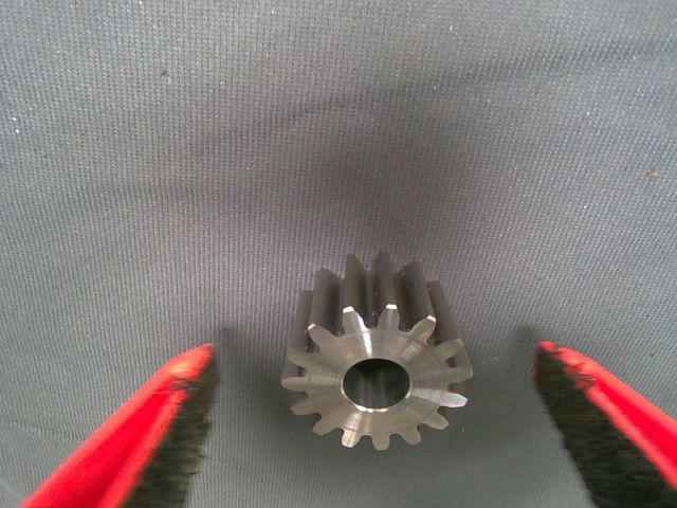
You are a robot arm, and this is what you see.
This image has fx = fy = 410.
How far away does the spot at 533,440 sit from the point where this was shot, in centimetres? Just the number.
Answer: 13.3
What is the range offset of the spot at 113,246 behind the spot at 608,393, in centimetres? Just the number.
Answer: 3.1
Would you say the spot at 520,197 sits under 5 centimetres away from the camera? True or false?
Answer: false
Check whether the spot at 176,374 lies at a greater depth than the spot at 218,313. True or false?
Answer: false
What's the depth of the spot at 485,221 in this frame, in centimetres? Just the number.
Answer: 9.9
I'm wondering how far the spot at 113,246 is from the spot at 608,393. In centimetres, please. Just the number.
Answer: 11.4
